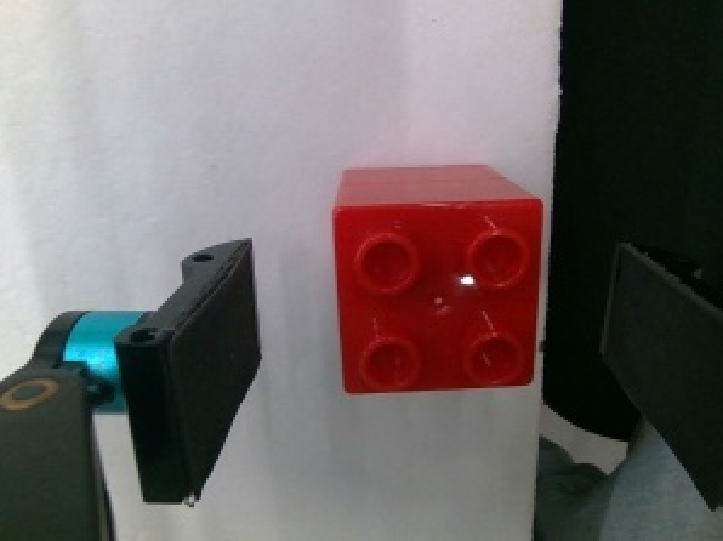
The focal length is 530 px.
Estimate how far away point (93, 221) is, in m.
0.124
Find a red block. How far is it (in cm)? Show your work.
Location: (437, 277)
Endpoints: (338, 282), (539, 274)
Apparent size = sqrt((539 - 338)^2 + (282 - 274)^2) = 201 px
Actual size ≈ 2.9 cm
Depth = focal length * actual size / apparent size = 530 * 2.9 / 201 = 7.6 cm
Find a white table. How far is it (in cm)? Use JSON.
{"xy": [49, 115], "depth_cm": 11.7}
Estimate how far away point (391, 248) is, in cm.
7.4
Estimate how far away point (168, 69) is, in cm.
11.5
